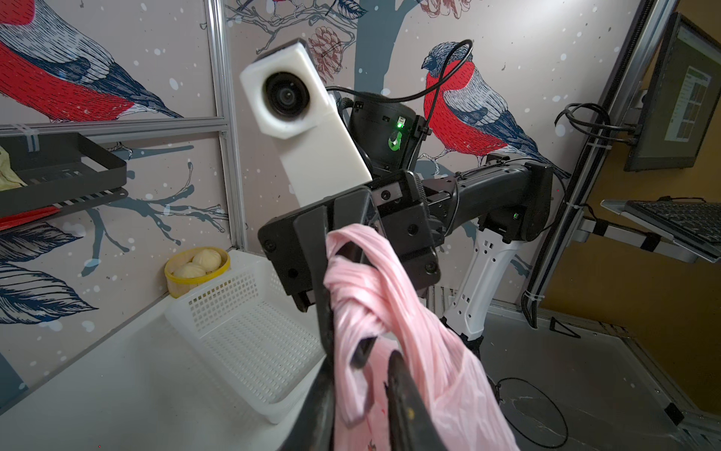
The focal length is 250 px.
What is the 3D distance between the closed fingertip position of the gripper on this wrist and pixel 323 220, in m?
0.066

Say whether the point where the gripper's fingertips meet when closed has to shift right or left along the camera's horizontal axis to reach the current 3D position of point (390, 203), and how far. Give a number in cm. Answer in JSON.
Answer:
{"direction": "right", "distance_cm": 2.0}

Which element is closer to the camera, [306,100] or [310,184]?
[306,100]

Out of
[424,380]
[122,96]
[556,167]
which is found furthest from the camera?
[556,167]

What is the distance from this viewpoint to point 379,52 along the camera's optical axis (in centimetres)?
65.8

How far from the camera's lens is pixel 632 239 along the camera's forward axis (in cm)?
59.1

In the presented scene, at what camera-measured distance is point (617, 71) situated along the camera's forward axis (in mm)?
546

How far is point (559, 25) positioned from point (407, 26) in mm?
331

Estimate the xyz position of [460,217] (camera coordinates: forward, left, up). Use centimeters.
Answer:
(30.3, -12.1, 0.4)

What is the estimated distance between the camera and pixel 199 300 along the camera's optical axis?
58.1 cm

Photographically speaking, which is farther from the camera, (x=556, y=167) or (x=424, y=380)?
(x=556, y=167)

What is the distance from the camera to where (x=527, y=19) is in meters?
0.564

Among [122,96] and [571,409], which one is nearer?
[571,409]

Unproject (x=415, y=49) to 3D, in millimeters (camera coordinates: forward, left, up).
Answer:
(636, -142, 401)

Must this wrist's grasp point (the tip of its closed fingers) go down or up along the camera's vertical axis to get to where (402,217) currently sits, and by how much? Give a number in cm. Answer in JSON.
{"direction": "up", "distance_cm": 5.2}

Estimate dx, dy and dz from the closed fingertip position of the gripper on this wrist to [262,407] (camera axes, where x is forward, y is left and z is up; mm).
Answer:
(284, 144, -212)

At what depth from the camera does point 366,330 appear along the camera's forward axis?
0.265 ft

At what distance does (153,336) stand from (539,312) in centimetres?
104.8

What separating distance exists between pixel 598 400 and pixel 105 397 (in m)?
0.992

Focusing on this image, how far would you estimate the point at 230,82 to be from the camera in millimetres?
784

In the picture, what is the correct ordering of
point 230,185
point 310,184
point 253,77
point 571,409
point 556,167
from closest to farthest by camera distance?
point 253,77
point 310,184
point 571,409
point 556,167
point 230,185

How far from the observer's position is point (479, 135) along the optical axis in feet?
2.196

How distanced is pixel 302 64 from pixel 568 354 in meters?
0.871

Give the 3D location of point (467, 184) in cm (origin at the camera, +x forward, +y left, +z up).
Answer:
(30.9, -13.2, 4.1)

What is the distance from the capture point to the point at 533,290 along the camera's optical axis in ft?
2.416

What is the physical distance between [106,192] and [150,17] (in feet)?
1.372

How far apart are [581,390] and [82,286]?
1.134 meters
